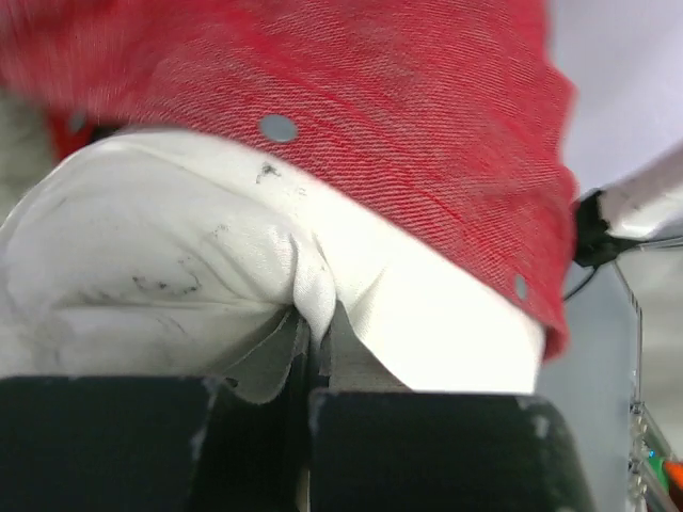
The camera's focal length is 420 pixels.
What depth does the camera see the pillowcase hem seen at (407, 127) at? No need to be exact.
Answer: I'd say 18 cm.
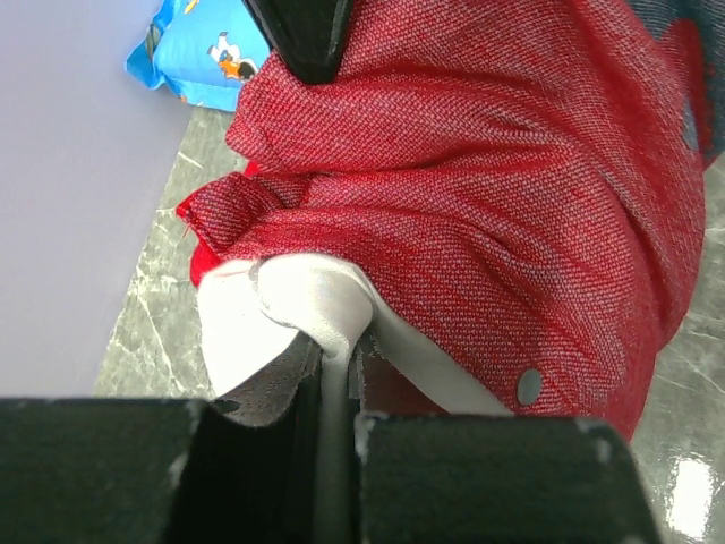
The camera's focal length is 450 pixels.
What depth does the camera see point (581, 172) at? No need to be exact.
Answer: I'd say 14 cm.
